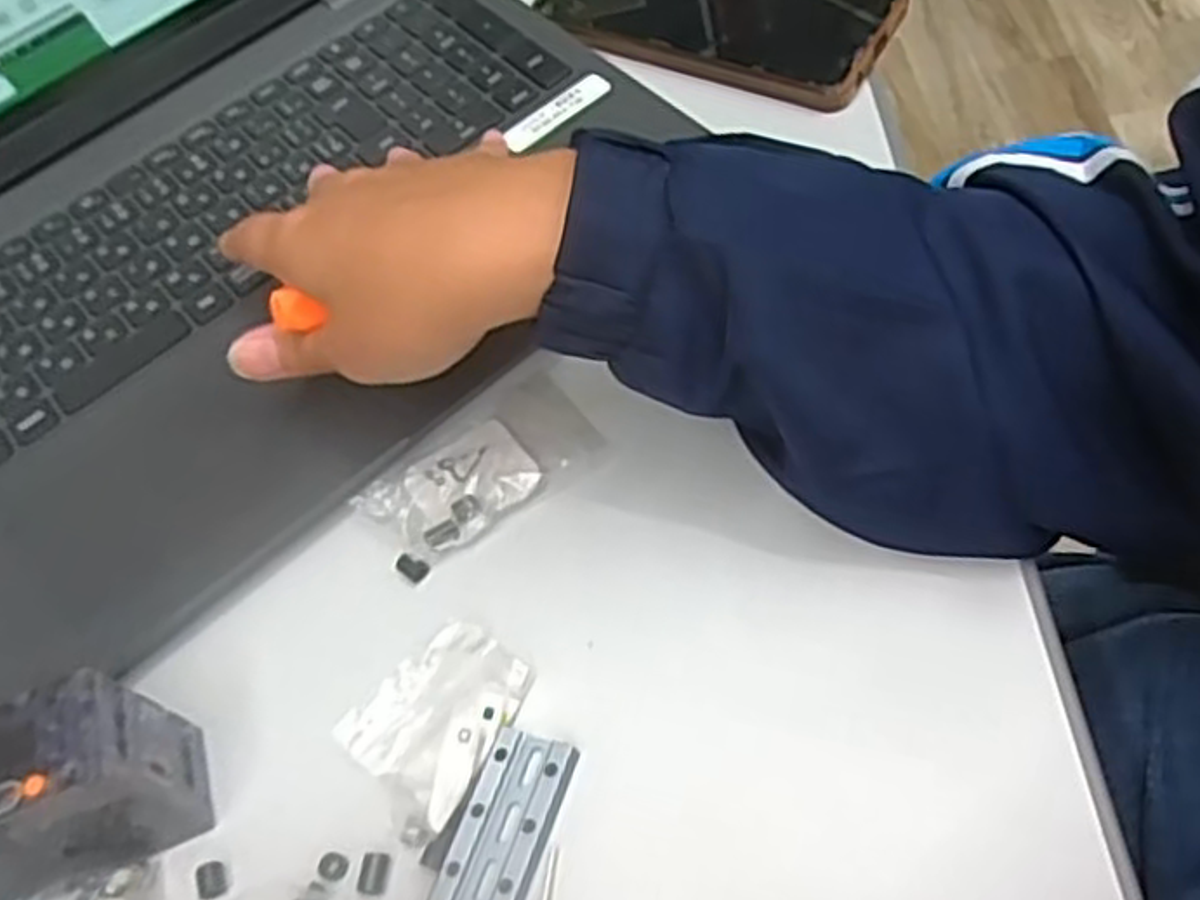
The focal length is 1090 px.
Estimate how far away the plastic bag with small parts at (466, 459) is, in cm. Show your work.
Edge pixels: (383, 533), (572, 400)
Physical size ≈ 7.8 cm
Size in the image = √((572 − 383)² + (533 − 400)²) = 231 px
Depth = focal length × physical size ÷ size in the image = 1090 × 7.8 ÷ 231 = 36.8 cm
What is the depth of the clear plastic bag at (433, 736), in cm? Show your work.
Edge pixels: (385, 792), (522, 659)
Physical size ≈ 5.6 cm
Size in the image = √((522 − 385)² + (792 − 659)²) = 191 px
Depth = focal length × physical size ÷ size in the image = 1090 × 5.6 ÷ 191 = 32.0 cm
